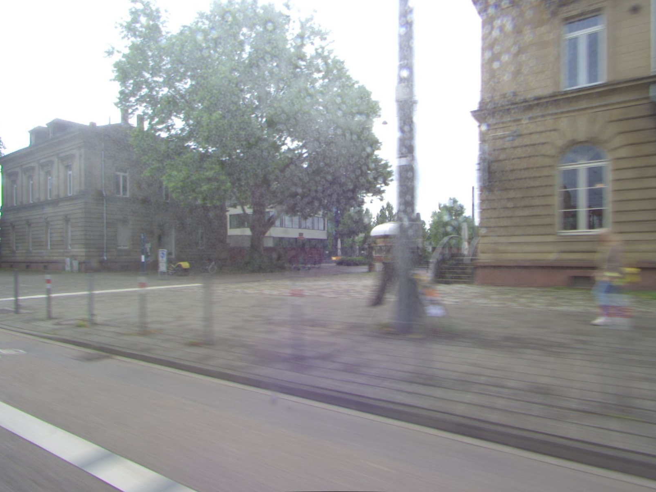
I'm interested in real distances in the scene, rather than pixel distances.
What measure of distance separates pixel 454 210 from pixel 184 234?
32.4 m

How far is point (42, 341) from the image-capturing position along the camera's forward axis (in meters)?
7.22

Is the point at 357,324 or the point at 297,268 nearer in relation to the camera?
the point at 357,324

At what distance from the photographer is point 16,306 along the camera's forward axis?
11.8 meters

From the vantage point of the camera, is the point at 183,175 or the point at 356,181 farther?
the point at 356,181

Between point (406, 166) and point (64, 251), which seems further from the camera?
point (64, 251)

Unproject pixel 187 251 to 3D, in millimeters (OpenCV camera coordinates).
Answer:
(-12427, 532, 35827)

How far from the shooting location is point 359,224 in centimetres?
4636

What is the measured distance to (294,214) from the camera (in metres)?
44.6

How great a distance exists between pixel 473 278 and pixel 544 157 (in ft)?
14.9

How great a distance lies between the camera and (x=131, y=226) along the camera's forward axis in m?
31.9

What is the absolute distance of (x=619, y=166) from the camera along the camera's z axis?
11745mm

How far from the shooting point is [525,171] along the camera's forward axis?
13.1 metres

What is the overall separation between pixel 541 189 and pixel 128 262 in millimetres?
29153

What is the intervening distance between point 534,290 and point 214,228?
31.3 m

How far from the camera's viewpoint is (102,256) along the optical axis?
2990cm

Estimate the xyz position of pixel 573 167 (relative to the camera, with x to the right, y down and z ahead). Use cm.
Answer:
(777, -238, 1264)

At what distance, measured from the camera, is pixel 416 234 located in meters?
6.78

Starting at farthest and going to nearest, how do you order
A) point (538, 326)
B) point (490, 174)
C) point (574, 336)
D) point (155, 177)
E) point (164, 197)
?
1. point (164, 197)
2. point (155, 177)
3. point (490, 174)
4. point (538, 326)
5. point (574, 336)

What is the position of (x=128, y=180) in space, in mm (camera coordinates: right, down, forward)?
(-17911, -5658, 36541)

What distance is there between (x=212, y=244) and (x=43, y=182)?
46.5ft

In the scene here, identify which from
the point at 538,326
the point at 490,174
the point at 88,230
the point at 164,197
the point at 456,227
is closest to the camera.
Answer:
the point at 538,326

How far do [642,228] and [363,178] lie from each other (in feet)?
75.2
